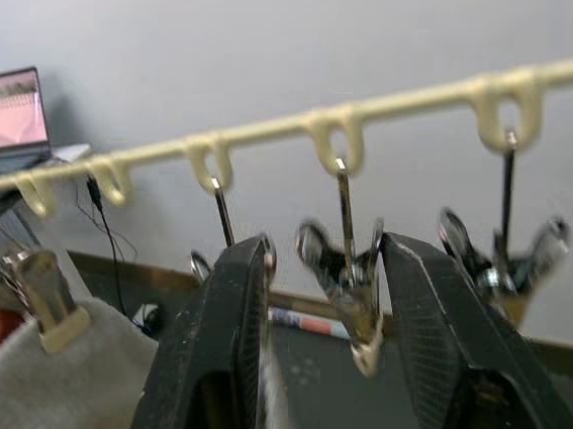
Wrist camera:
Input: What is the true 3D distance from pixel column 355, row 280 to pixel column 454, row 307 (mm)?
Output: 53 millimeters
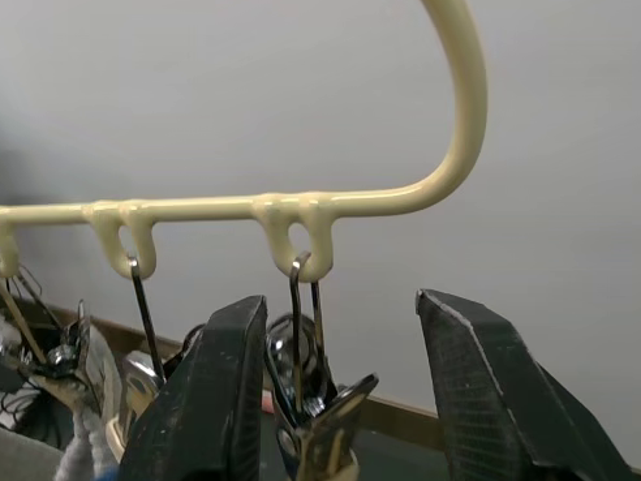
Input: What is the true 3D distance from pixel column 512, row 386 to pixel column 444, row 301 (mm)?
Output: 30 millimeters
